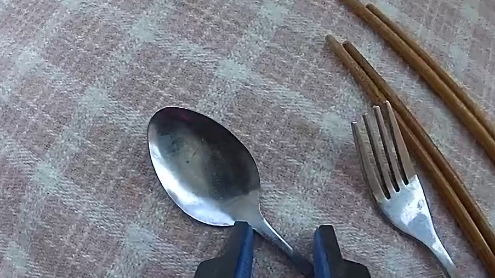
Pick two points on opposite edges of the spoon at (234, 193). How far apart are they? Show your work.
Real size ≈ 2.9 cm
Edge pixels: (205, 223), (258, 170)
Apparent size = sqrt((258 - 205)^2 + (223 - 170)^2) = 75 px
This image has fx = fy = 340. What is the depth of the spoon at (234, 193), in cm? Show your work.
Depth = focal length * real size / apparent size = 340 * 2.9 / 75 = 13.1 cm
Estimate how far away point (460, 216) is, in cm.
13.7
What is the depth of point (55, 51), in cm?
13.1
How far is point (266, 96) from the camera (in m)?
0.141
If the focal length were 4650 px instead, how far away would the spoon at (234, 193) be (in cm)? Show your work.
Depth = focal length * real size / apparent size = 4650 * 2.9 / 75 = 179.8 cm
